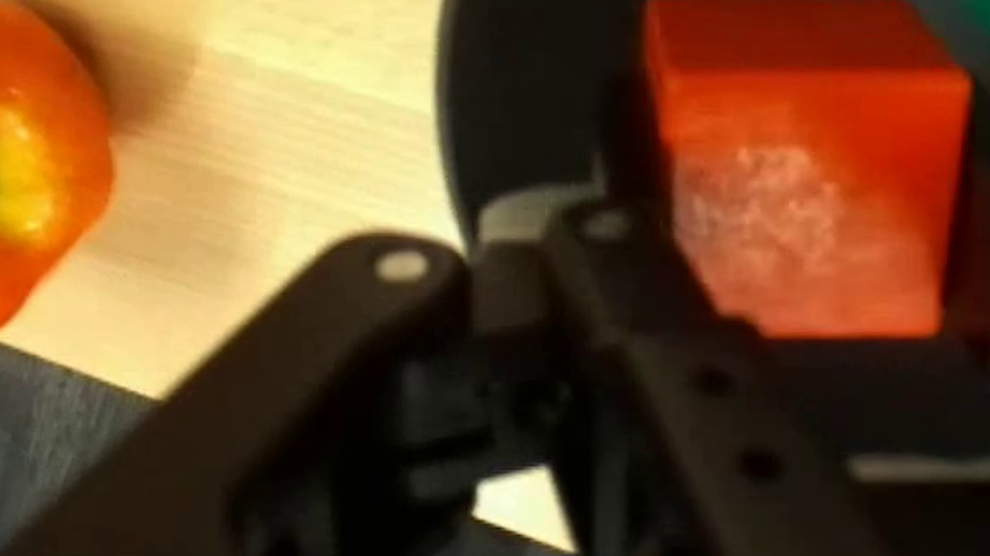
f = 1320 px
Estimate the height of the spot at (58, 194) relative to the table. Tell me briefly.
Its height is 3.8 centimeters.
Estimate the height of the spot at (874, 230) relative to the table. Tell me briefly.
Its height is 7.7 centimeters.
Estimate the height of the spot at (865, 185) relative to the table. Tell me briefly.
Its height is 7.7 centimeters.
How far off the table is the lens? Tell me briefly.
The camera is at 20.1 centimeters.
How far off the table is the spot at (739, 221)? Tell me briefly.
Its height is 8.3 centimeters.
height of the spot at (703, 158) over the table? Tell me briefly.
It's 8.3 centimeters up.
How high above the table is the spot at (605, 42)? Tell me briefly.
Its height is 3.8 centimeters.
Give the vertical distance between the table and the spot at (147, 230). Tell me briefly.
It's 0.0 centimeters up.
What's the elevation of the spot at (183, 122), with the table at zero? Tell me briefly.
It's 0.0 centimeters up.
